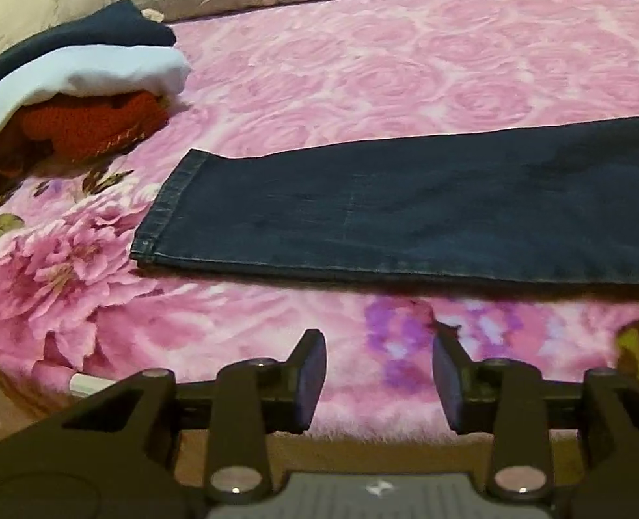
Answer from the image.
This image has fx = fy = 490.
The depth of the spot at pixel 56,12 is 0.925 m.
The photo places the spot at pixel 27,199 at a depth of 0.470 m.
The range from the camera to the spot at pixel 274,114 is 0.486 m.
